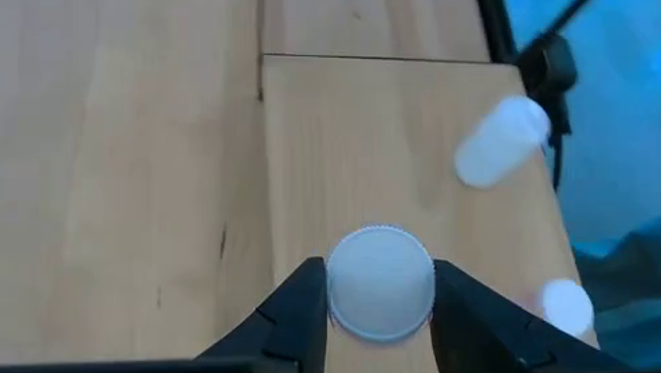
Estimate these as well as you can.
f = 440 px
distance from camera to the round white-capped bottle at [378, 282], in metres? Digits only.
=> 0.100
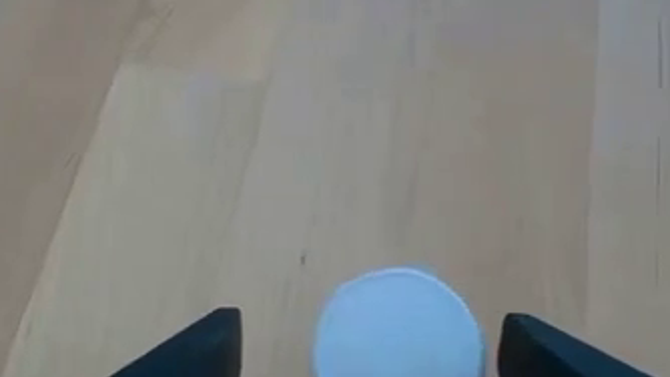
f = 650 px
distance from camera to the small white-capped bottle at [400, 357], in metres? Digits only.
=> 0.097
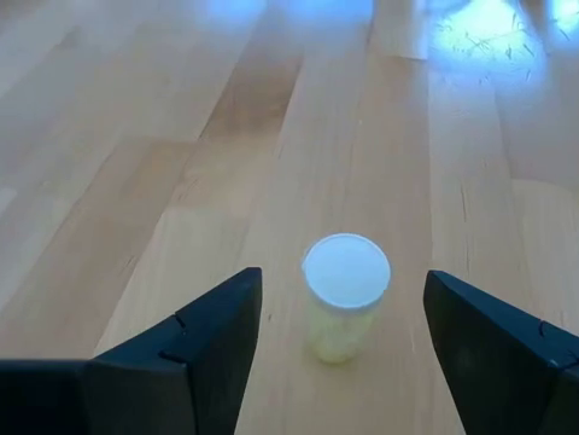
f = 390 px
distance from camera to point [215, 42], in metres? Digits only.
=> 0.311
